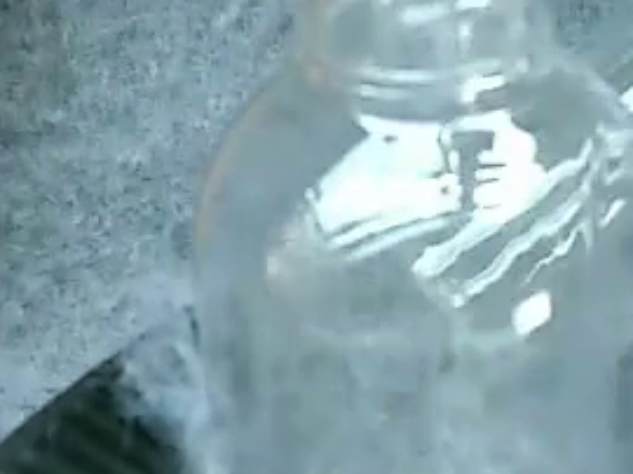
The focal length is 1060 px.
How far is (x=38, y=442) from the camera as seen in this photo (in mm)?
105

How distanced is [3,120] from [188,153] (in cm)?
4.6

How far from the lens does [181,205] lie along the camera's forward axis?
0.260 meters

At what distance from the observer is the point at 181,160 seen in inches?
10.12

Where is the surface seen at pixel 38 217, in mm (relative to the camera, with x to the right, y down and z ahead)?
(-69, -5, 262)

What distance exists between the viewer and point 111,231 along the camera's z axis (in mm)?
262

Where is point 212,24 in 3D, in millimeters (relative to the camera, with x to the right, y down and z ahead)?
(-25, -51, 249)

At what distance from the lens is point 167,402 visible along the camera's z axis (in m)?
0.115

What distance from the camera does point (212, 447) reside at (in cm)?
11.8

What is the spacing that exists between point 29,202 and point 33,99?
0.026 meters

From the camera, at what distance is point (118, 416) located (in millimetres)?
111

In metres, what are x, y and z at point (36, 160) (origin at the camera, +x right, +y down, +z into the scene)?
(-0.069, -0.019, 0.259)

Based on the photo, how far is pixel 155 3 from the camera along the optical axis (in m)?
0.248

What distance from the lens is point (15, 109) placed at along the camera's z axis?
255 millimetres
